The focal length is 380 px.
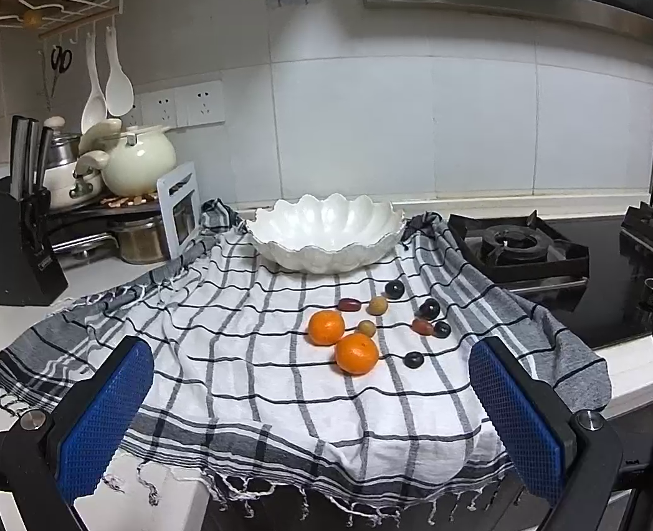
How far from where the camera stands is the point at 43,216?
1.721 feet

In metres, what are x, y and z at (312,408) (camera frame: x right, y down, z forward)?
(-0.013, 0.143, 0.363)

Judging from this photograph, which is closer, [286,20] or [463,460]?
[463,460]

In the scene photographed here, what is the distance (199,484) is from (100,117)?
26.87 inches

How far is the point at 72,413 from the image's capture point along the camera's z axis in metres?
0.07

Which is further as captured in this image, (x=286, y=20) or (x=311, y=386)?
(x=286, y=20)

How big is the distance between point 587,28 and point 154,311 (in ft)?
3.53

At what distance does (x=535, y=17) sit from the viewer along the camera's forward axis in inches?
24.39

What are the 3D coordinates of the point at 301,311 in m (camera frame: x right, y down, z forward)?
(-0.034, 0.064, 0.529)

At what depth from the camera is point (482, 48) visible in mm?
664

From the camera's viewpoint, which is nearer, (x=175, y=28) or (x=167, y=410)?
(x=167, y=410)

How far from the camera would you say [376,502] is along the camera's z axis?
350 mm

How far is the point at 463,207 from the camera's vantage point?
80.7cm

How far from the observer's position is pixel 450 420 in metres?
0.33

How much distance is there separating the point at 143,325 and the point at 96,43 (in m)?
0.57

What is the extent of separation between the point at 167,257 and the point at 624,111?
1.13 m

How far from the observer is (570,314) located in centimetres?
45.0

